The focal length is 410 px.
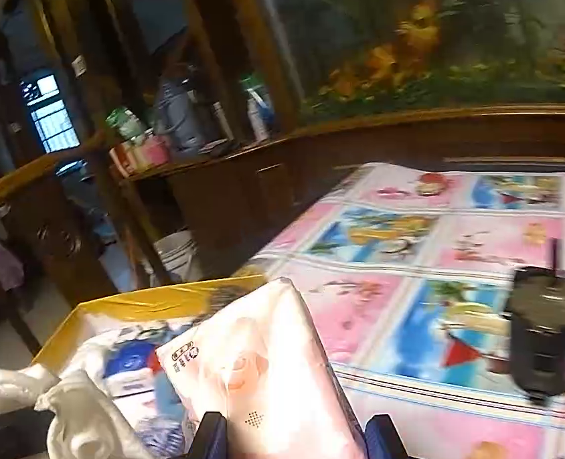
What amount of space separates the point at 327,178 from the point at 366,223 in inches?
42.17

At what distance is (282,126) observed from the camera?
158.2cm

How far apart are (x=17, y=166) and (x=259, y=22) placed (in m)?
2.825

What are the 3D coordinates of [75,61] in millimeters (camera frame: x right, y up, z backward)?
(-1109, 972, -1922)

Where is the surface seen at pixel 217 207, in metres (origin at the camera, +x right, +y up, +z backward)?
(-0.274, 0.099, -1.728)

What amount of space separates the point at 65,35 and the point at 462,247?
2302mm

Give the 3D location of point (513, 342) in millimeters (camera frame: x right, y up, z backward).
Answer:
(142, -63, -216)

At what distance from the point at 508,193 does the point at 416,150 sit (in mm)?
861

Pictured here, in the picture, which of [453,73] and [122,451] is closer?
[122,451]

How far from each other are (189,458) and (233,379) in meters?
0.037

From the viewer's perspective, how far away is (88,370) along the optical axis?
1.062 feet

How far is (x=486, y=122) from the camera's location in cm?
112.5

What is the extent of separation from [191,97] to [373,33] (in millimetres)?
835

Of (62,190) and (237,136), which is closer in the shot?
(62,190)

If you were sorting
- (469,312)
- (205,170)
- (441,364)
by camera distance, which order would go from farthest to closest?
(205,170) → (469,312) → (441,364)

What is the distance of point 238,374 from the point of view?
0.404 ft

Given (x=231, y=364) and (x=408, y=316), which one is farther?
(x=408, y=316)

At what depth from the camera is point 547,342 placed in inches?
7.42

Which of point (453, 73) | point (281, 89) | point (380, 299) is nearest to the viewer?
point (380, 299)

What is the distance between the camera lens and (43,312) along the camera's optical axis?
2894mm

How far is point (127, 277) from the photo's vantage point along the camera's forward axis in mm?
2874

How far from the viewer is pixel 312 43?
56.65 inches

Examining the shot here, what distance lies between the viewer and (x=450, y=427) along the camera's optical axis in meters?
0.212
